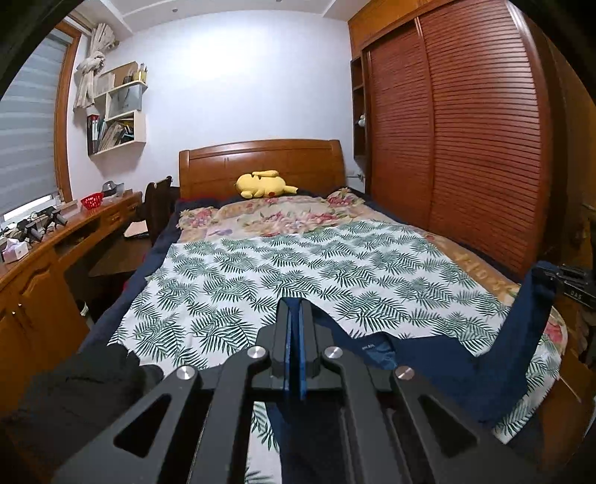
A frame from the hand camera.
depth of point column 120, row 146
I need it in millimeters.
1357 millimeters
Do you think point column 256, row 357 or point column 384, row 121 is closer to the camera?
point column 256, row 357
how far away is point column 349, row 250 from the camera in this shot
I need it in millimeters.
947 millimeters
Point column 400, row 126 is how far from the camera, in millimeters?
1263 millimeters
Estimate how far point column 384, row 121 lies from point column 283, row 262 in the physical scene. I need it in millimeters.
1324 millimeters
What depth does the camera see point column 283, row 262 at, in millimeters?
892 millimeters
